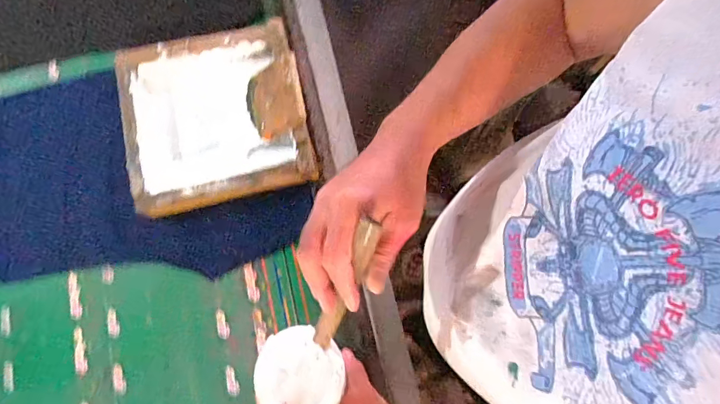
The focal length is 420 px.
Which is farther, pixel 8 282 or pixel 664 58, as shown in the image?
pixel 8 282

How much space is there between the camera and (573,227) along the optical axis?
305 mm

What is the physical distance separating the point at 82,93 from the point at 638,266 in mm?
746

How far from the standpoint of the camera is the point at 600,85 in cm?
30.3

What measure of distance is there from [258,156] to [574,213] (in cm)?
45.5

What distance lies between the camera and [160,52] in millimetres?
628

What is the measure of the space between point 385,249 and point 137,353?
1.468 feet

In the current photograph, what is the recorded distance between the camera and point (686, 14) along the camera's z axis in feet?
0.791

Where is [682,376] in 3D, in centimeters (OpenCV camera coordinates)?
(17.4, 9.4, 22.4)

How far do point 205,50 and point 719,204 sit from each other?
2.134ft

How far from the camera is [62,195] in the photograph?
62.1 centimetres

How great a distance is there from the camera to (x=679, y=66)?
0.240 m

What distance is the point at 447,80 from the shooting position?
16.35 inches

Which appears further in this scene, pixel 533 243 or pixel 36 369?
pixel 36 369

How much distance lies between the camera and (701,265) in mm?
220

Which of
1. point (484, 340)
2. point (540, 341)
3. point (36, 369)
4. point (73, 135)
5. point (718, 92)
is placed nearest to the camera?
point (718, 92)

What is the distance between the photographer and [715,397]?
0.209m

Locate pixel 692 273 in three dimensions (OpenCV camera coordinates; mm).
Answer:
(180, 39, 225)

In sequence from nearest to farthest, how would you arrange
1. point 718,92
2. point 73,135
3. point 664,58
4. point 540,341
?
point 718,92
point 664,58
point 540,341
point 73,135

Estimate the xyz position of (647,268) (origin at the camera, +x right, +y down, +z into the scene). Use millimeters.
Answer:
(174, 40, 252)

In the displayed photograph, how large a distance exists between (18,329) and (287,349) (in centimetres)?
43.4

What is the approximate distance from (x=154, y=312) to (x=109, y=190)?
19.7cm

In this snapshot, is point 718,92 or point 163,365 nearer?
point 718,92
